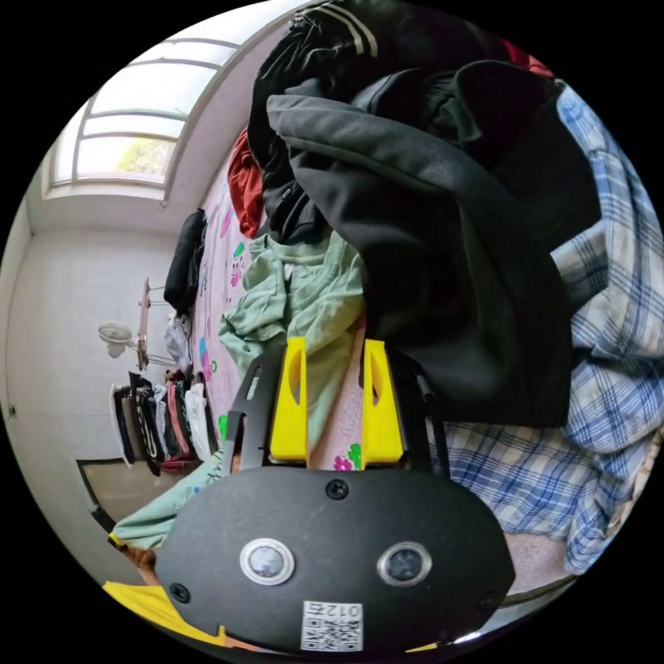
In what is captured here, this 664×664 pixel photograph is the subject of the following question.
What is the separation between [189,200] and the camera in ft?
5.564

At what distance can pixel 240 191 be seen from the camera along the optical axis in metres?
0.469

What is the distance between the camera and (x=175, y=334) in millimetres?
1302

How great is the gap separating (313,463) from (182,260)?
58.97 inches

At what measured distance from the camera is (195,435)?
85.1 centimetres

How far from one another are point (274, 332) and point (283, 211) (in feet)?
0.739

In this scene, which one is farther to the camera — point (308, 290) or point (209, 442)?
point (209, 442)

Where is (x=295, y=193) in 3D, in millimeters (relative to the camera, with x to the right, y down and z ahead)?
(-63, -252, 276)

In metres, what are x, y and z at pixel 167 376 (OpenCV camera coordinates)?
(-1.605, 0.366, 1.458)

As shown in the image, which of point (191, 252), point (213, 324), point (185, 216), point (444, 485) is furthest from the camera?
point (185, 216)

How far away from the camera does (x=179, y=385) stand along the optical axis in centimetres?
106.9

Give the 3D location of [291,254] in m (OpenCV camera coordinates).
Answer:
(-0.076, -0.159, 0.337)

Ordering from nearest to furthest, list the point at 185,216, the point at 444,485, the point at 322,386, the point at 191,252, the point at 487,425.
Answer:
the point at 444,485
the point at 487,425
the point at 322,386
the point at 191,252
the point at 185,216

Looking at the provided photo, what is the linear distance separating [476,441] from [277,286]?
37.7 centimetres

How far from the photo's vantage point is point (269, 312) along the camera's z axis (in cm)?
33.4

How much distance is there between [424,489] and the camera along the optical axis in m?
0.042

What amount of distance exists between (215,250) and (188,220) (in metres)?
0.820

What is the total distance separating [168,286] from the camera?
1038mm

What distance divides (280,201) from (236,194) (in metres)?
0.352

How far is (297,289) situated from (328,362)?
0.146 metres

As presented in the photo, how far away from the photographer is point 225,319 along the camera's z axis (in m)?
0.381

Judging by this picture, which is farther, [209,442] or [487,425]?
[209,442]

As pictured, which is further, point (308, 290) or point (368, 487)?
point (308, 290)
